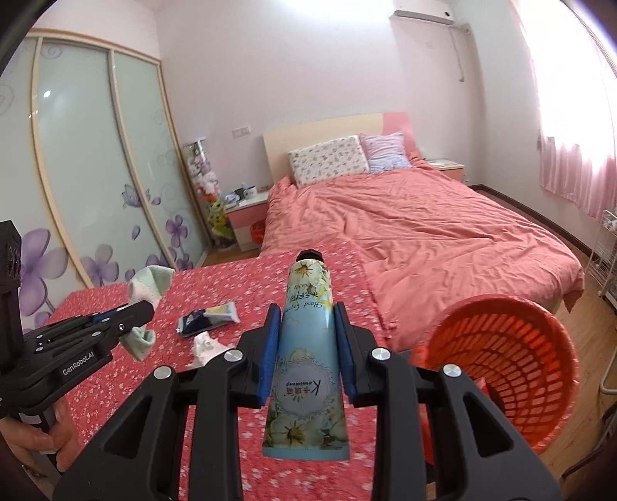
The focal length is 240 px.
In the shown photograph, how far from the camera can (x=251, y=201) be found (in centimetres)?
197.6

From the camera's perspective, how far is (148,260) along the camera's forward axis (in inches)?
54.76

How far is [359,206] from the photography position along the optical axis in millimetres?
1365

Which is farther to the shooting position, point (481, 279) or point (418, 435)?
point (481, 279)

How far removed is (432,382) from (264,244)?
127.3cm

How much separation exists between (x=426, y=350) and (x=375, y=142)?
2073 mm

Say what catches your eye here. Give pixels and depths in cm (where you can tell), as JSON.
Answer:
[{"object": "dark blue wrapper", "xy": [206, 321], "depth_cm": 34.3}, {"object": "crumpled white tissue", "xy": [204, 345], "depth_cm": 28.3}, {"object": "orange mesh basket", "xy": [501, 354]}, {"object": "light blue hand-cream tube", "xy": [306, 347], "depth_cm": 8.9}]

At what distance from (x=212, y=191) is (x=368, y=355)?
2.249 m

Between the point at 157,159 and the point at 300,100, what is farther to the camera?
the point at 300,100

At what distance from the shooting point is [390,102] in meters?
1.892

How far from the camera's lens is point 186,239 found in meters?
1.941

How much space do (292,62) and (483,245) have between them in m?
2.106

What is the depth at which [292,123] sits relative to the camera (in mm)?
1965

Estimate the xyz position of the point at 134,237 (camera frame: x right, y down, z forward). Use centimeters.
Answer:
(-114.9, -9.6, 127.1)

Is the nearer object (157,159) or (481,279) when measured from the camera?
(481,279)

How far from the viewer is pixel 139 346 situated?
0.139 m

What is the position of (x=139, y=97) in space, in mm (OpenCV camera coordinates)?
(-1352, -1244, 1230)

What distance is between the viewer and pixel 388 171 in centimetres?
186.0
